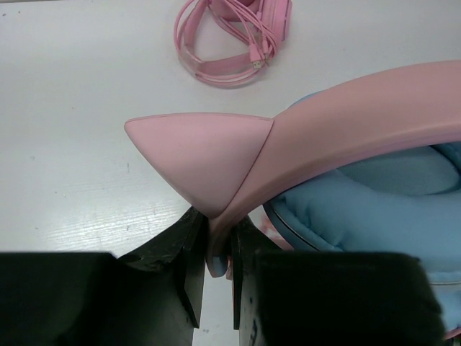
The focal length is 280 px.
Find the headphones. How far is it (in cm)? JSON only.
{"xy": [264, 18], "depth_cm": 46.0}
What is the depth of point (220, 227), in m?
0.109
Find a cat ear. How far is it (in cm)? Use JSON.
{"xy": [204, 153], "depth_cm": 9.8}
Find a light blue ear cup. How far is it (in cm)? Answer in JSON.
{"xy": [396, 201], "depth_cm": 9.3}
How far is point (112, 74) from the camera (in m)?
0.500
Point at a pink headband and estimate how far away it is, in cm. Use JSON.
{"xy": [227, 162], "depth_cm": 9.7}
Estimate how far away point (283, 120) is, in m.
0.090
